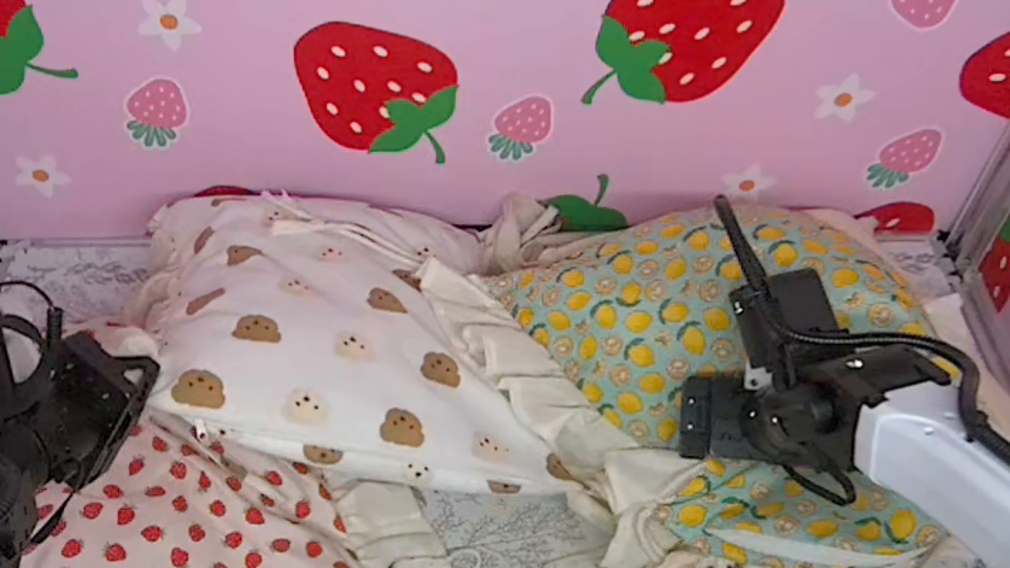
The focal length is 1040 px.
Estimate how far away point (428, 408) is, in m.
0.895
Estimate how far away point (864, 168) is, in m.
1.218
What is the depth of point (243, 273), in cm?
95.7
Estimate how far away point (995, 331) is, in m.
1.224
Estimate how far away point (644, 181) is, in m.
1.234
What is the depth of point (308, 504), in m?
0.979
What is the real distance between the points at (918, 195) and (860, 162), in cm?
8.9
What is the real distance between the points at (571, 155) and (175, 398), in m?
0.610
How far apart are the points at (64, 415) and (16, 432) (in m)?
0.037
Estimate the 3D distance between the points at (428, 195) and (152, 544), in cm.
54.6
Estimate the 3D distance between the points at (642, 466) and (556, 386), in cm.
10.6
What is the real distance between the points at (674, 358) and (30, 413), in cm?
53.1
